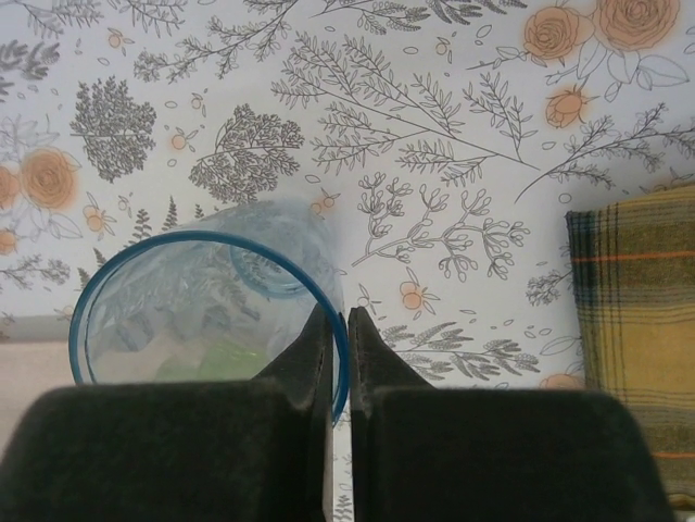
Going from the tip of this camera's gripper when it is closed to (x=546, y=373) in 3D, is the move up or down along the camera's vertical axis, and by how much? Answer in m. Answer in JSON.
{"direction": "down", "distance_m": 0.048}

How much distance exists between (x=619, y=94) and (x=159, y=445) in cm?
26.6

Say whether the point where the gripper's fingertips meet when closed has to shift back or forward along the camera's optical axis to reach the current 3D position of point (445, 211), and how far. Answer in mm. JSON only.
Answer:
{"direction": "forward", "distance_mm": 96}

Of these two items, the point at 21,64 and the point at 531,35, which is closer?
the point at 531,35

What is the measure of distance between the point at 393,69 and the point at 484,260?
12.0cm

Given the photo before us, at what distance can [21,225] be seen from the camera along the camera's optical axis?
29.0cm

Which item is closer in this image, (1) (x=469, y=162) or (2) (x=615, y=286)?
(2) (x=615, y=286)

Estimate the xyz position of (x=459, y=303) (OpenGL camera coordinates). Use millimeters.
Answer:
(65, -26, -252)

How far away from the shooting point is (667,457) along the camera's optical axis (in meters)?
0.213

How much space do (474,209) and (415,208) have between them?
0.108ft

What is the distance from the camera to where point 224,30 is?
0.249 m

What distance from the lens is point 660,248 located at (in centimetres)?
20.0

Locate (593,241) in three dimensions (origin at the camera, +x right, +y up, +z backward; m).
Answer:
(0.123, 0.009, -0.215)

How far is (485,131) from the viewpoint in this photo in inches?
9.27

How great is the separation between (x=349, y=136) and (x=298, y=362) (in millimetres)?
181

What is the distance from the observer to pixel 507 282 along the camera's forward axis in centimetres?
24.6

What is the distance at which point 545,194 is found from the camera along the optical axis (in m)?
0.236

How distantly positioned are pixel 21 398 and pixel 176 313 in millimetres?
234

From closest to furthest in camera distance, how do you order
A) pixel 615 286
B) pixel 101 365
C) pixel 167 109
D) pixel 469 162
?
pixel 101 365, pixel 615 286, pixel 469 162, pixel 167 109

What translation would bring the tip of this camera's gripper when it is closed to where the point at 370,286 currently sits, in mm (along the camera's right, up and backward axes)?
(14, 3, -110)

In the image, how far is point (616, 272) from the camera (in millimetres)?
212

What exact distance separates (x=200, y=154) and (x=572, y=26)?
0.723ft

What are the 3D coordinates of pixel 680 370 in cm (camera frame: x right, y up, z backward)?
(16.0, -5.4, -20.5)

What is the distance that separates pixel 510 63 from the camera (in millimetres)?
228

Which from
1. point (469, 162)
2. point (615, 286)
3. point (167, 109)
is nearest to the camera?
point (615, 286)

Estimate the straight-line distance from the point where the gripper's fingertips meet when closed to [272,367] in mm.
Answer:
61

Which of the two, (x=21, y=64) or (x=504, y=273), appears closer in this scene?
(x=504, y=273)
